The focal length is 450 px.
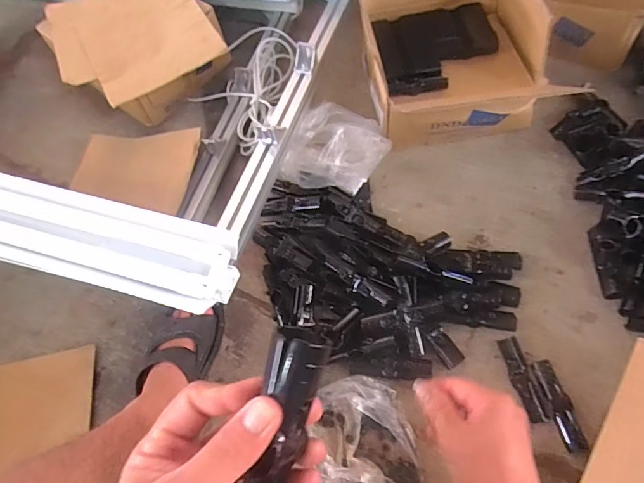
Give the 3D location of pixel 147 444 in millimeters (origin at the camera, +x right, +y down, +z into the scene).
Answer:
(-101, 117, 264)

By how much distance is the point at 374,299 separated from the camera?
2.356 feet

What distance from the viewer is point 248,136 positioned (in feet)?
3.24

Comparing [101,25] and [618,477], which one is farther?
[101,25]

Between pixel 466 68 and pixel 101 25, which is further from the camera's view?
pixel 101 25

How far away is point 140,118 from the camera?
3.404 ft

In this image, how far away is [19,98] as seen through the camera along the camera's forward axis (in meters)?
1.17

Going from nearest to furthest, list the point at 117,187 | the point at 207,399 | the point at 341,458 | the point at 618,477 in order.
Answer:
the point at 207,399 < the point at 618,477 < the point at 341,458 < the point at 117,187

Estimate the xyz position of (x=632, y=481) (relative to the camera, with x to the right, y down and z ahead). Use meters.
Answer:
(0.357, 0.275, 0.495)

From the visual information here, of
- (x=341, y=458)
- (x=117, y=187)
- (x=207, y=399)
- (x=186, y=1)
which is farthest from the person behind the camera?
(x=186, y=1)

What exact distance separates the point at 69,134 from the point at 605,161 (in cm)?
115.7

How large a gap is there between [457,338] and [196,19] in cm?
89.6

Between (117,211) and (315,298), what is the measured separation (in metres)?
0.39

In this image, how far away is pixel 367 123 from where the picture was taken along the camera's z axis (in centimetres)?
91.7

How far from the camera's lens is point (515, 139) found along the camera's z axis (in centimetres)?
93.0

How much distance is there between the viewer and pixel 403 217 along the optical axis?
33.85 inches

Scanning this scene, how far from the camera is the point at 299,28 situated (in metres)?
1.20

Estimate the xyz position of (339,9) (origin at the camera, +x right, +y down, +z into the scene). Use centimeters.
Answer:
(3.9, -51.1, 98.0)

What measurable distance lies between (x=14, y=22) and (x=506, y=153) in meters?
1.57

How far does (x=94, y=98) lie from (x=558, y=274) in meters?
1.09

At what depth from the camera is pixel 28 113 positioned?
1138 millimetres

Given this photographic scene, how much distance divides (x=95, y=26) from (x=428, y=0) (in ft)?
2.50
